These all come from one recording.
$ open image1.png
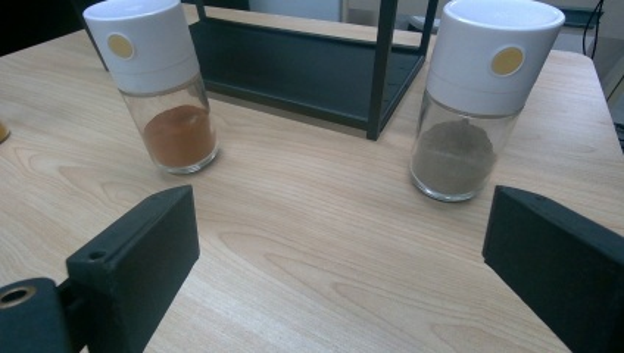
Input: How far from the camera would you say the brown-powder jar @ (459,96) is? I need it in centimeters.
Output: 16.9
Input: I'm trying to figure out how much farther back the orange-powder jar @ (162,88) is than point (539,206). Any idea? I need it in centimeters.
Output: 12.6
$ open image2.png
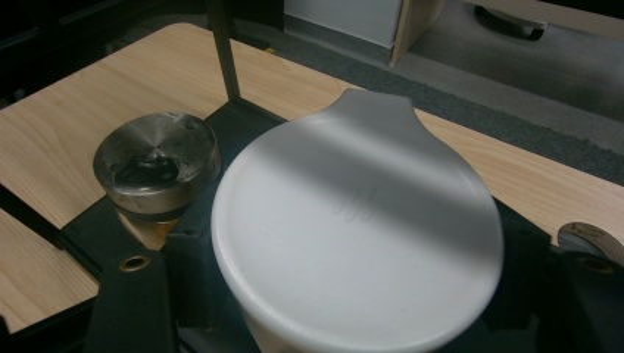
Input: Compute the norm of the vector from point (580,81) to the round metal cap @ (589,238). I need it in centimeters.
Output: 170.9
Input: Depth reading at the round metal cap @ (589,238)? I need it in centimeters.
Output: 24.9
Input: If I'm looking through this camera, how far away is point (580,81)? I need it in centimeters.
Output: 150.0
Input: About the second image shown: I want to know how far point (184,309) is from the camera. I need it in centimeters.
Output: 7.3
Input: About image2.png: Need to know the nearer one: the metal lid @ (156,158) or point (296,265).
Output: point (296,265)
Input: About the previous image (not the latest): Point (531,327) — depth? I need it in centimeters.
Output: 16.2
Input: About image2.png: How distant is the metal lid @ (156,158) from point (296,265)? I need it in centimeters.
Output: 10.7
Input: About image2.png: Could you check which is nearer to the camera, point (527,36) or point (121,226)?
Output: point (121,226)
